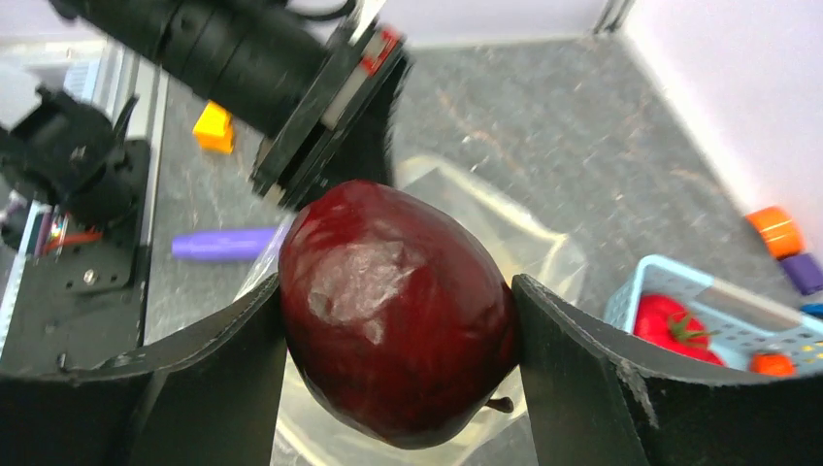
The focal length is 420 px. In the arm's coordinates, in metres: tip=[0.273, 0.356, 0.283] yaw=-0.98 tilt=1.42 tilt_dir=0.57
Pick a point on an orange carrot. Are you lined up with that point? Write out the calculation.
Orange carrot: at (772, 364)
Where the gripper would land if it went straight down: (404, 281)
Error right in the picture ≈ 0.369 m
Error up in the picture ≈ 0.031 m (measured parallel to the ground, though from here the point appears below the landing spot)
Picture right, in the arm's axes = (cos(yaw), sin(yaw)) = (cos(-0.98), sin(-0.98)) = (0.557, -0.830)
Picture up, in the arm's axes = (-sin(yaw), cos(yaw)) = (0.830, 0.557)
Move = error right × picture right + error up × picture up = 0.369 × (0.557, -0.830) + 0.031 × (0.830, 0.557) = (0.231, -0.289) m
New position = tip + move = (0.273, 0.356) + (0.231, -0.289) = (0.504, 0.067) m
Length of the move = √(0.231² + (-0.289)²) = 0.370 m
Lined up (within 0.02 m)? 0.370 ≥ 0.02, so no
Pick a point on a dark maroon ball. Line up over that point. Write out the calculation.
Dark maroon ball: at (398, 311)
Where the gripper would land if it went straight down: (404, 281)
Error right in the picture ≈ -0.004 m
Error up in the picture ≈ -0.024 m
Picture right, in the arm's axes = (cos(yaw), sin(yaw)) = (cos(-0.98), sin(-0.98)) = (0.557, -0.830)
Picture up, in the arm's axes = (-sin(yaw), cos(yaw)) = (0.830, 0.557)
Move = error right × picture right + error up × picture up = -0.004 × (0.557, -0.830) + (-0.024) × (0.830, 0.557) = (-0.022, -0.010) m
New position = tip + move = (0.273, 0.356) + (-0.022, -0.010) = (0.251, 0.346) m
Length of the move = √((-0.022)² + (-0.010)²) = 0.024 m
Lined up to begin with (within 0.02 m)? 0.024 ≥ 0.02, so no
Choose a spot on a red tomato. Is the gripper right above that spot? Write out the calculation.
Red tomato: at (674, 325)
Where the gripper would land if it went straight down: (404, 281)
Error right in the picture ≈ 0.261 m
Error up in the picture ≈ 0.057 m (measured parallel to the ground, though from here the point appears below the landing spot)
Picture right, in the arm's axes = (cos(yaw), sin(yaw)) = (cos(-0.98), sin(-0.98)) = (0.557, -0.830)
Picture up, in the arm's axes = (-sin(yaw), cos(yaw)) = (0.830, 0.557)
Move = error right × picture right + error up × picture up = 0.261 × (0.557, -0.830) + 0.057 × (0.830, 0.557) = (0.193, -0.185) m
New position = tip + move = (0.273, 0.356) + (0.193, -0.185) = (0.466, 0.171) m
Length of the move = √(0.193² + (-0.185)²) = 0.267 m
Lined up (within 0.02 m)? 0.267 ≥ 0.02, so no
